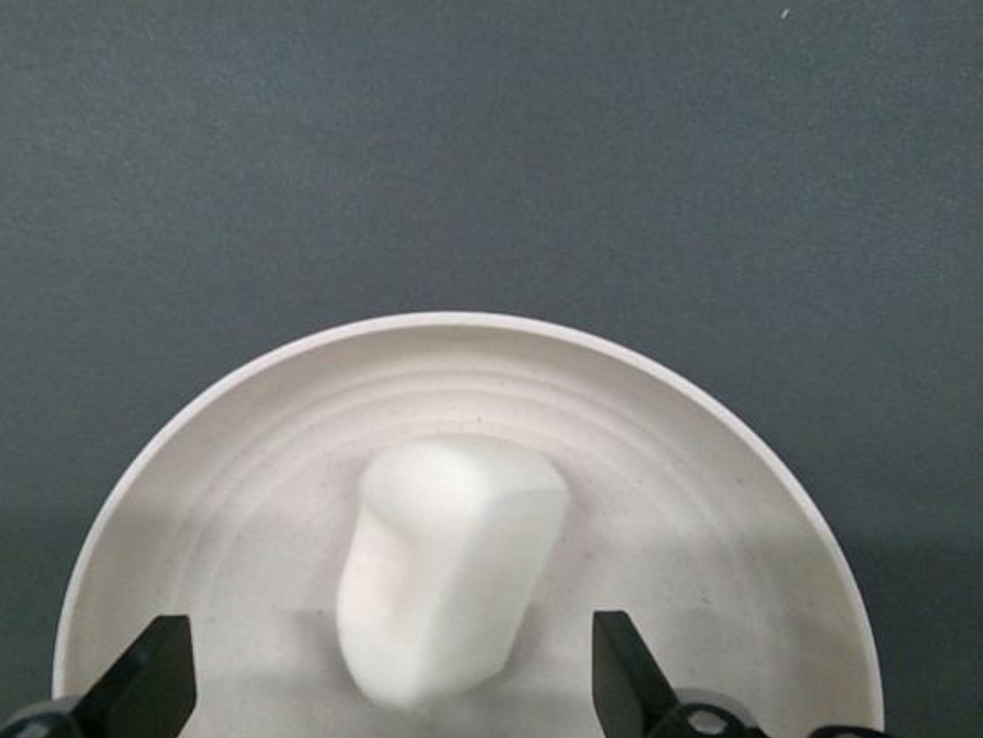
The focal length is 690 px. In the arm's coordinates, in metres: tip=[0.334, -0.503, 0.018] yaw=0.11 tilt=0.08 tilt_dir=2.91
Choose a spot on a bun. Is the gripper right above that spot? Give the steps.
Bun: pixel (448, 572)
Spot straight below the gripper: (402, 635)
Offset right in the picture ≈ 0.012 m
Offset up in the picture ≈ 0.018 m
Picture right, in the arm's axes = (cos(yaw), sin(yaw)) = (cos(0.11), sin(0.11)) = (0.994, 0.110)
Picture up, in the arm's axes = (-sin(yaw), cos(yaw)) = (-0.110, 0.994)
Move = offset right · picture right + offset up · picture up = 0.012 · (0.994, 0.110) + 0.018 · (-0.110, 0.994) = (0.010, 0.019) m
New position = tip + move = (0.334, -0.503) + (0.010, 0.019) = (0.344, -0.484) m
Length of the move = √(0.010² + 0.019²) = 0.021 m
Lined up (within 0.02 m)? 0.021 ≥ 0.02, so no
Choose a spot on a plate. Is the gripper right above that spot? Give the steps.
Plate: pixel (221, 482)
Spot straight below the gripper: (402, 635)
Offset right in the picture ≈ -0.047 m
Offset up in the picture ≈ 0.040 m
Picture right, in the arm's axes = (cos(yaw), sin(yaw)) = (cos(0.11), sin(0.11)) = (0.994, 0.110)
Picture up, in the arm's axes = (-sin(yaw), cos(yaw)) = (-0.110, 0.994)
Move = offset right · picture right + offset up · picture up = -0.047 · (0.994, 0.110) + 0.040 · (-0.110, 0.994) = (-0.051, 0.035) m
New position = tip + move = (0.334, -0.503) + (-0.051, 0.035) = (0.283, -0.468) m
Length of the move = √((-0.051)² + 0.035²) = 0.062 m
Lined up (within 0.02 m)? 0.062 ≥ 0.02, so no
